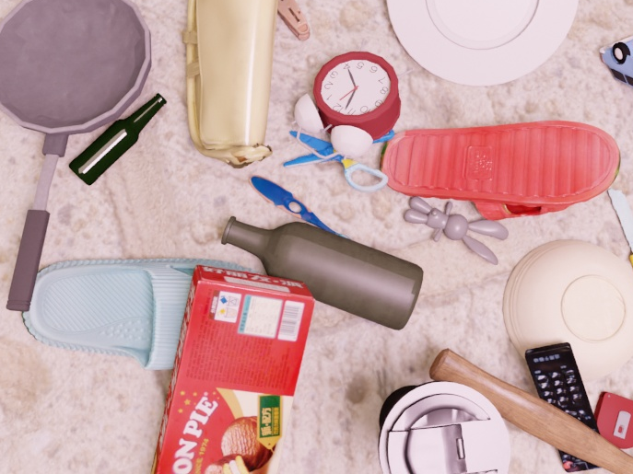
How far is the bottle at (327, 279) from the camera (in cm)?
87.1
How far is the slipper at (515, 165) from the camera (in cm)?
90.2
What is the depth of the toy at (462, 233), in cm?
90.6
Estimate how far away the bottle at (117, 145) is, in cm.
91.0
